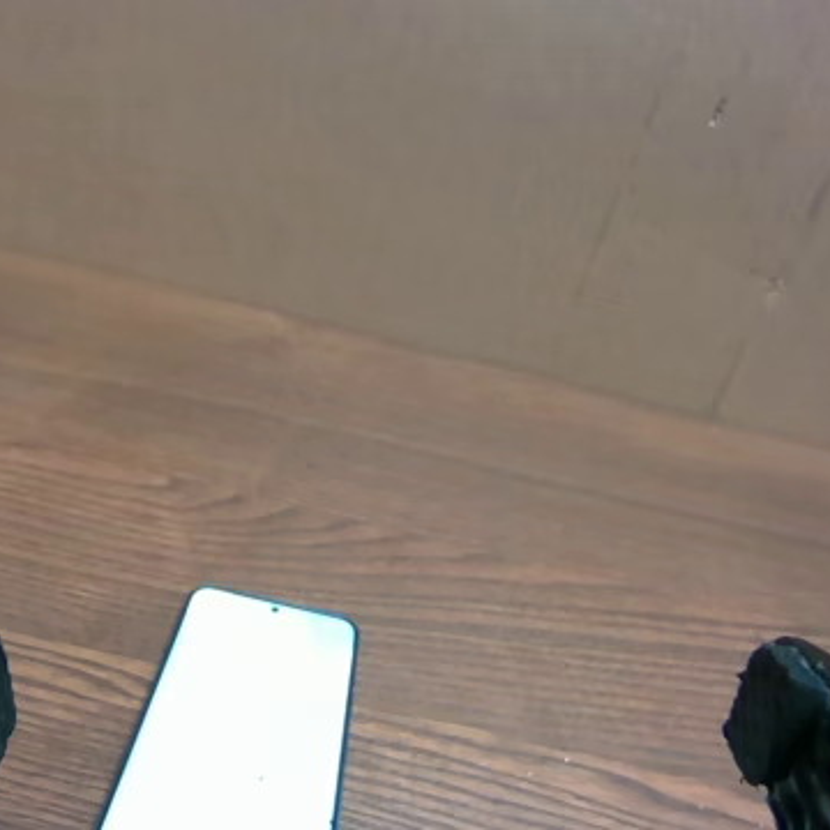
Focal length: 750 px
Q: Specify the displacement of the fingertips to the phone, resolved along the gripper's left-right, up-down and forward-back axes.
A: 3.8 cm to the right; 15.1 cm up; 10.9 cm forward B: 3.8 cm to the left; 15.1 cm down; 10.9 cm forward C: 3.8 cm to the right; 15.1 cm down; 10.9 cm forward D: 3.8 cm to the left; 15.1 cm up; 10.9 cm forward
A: B: 3.8 cm to the left; 15.1 cm down; 10.9 cm forward
